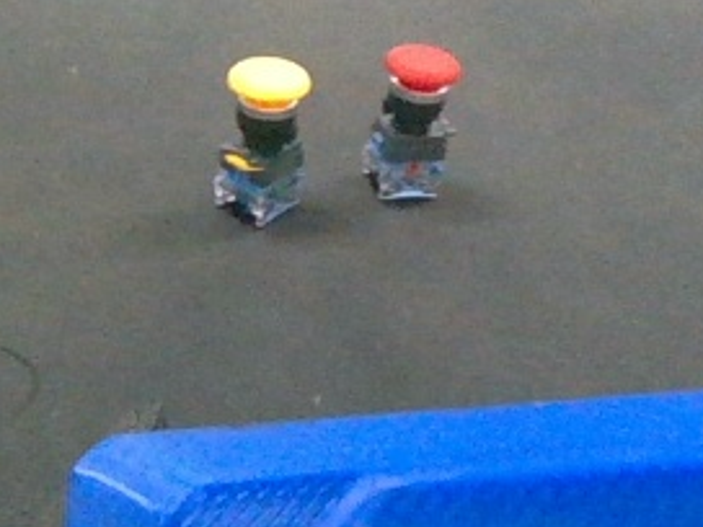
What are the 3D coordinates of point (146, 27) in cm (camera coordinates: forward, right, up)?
(71.2, -14.2, 16.4)

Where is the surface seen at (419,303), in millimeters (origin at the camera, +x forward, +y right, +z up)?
(495, 32, -19)

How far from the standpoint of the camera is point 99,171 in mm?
551

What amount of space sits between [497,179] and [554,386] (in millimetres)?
169

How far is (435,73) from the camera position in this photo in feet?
1.702

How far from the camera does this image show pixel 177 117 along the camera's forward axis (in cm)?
60.9

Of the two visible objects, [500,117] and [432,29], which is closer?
[500,117]

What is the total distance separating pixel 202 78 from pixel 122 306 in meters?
0.234

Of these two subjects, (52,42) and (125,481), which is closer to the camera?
(125,481)

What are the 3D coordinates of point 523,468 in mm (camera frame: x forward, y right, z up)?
(68, 11, -13)

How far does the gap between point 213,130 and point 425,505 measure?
55.0cm

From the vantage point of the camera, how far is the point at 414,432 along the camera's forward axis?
7.4cm

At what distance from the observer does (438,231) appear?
545 mm

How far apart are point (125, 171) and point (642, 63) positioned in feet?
1.336

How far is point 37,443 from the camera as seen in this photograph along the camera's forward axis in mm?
397

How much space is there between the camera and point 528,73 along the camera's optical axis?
0.727m

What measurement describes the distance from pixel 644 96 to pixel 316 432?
0.685 m

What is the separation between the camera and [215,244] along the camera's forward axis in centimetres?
51.2

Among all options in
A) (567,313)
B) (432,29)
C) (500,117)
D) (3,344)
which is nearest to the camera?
(3,344)

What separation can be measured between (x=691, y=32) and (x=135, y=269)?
535mm

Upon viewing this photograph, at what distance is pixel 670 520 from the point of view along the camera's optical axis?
0.067 meters

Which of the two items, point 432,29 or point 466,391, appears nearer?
point 466,391

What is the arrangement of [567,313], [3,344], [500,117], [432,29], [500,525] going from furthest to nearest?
[432,29]
[500,117]
[567,313]
[3,344]
[500,525]
